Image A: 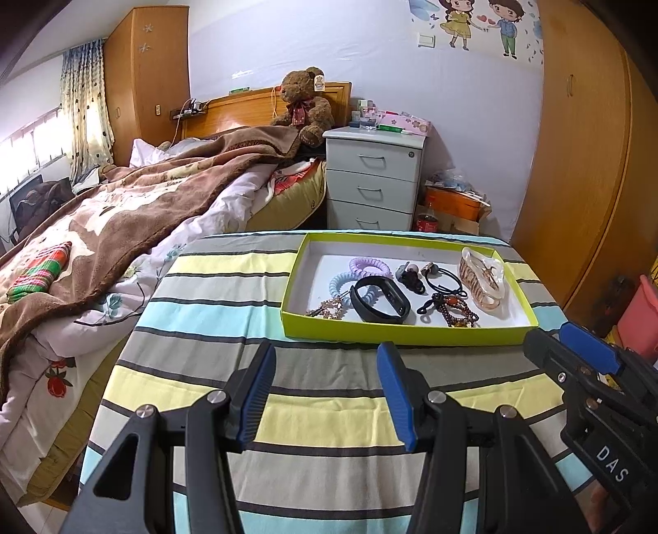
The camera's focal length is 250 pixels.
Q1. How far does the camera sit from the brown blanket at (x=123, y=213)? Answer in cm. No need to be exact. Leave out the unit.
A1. 58

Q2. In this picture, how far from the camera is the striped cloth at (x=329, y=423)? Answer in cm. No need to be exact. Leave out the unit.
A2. 18

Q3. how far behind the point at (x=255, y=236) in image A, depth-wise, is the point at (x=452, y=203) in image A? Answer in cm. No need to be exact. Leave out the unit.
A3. 68

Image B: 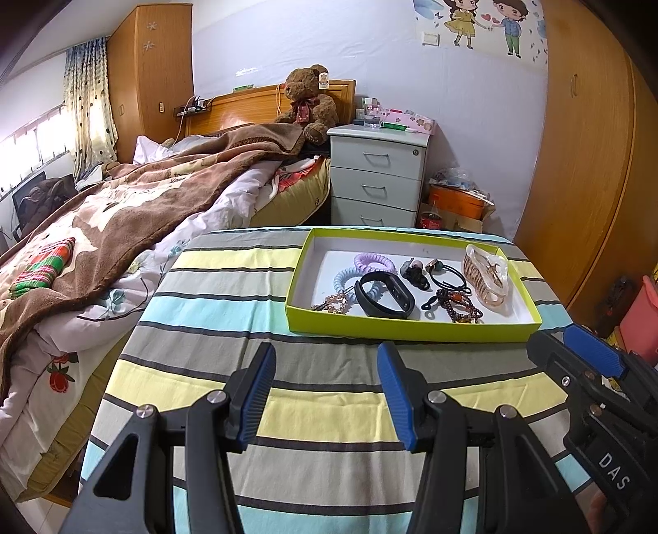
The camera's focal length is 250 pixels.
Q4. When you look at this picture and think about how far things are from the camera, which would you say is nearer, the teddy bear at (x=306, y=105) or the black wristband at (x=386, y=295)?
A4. black wristband

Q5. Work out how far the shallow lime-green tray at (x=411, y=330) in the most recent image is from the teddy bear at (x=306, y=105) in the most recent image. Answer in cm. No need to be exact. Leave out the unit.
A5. 119

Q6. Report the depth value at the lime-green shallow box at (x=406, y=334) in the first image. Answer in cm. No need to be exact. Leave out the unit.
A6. 22

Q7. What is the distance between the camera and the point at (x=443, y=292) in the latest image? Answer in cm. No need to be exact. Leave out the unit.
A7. 26

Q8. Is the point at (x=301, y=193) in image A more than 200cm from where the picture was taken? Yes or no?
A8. No

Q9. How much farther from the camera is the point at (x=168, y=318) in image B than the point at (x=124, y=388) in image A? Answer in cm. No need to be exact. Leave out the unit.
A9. 7

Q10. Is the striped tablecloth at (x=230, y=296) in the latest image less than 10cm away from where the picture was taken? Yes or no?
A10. No

